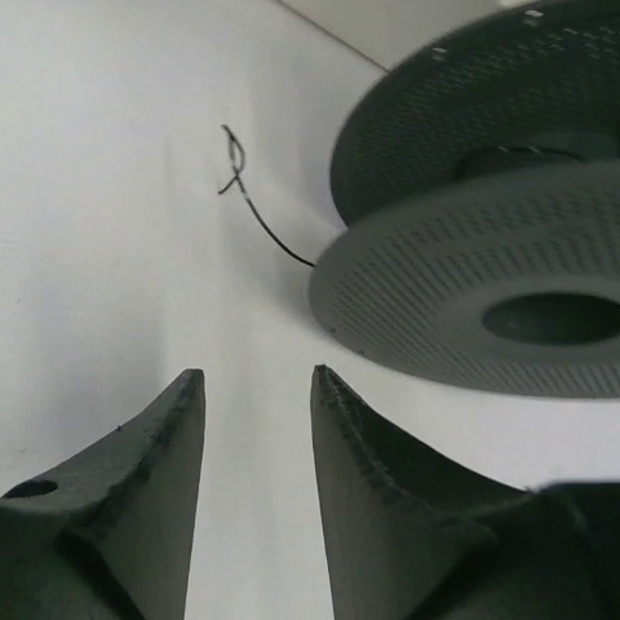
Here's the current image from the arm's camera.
How far sideways must you move the gripper to be aligned with the dark perforated plastic spool at [567, 80] (centimeters)? Spell it out.

Right by ten centimetres

After a 4 centimetres push forward along its pointing axis, is the end effector still shy of the dark perforated plastic spool at [567, 80]? Write 1 for yes and 0 for no.

1

